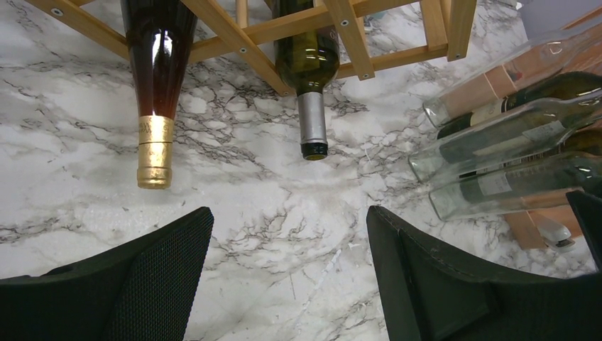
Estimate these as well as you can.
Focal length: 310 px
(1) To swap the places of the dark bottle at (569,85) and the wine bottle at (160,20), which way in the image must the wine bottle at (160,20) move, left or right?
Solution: right
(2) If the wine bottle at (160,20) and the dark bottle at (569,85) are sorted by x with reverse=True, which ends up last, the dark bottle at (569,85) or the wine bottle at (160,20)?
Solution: the wine bottle
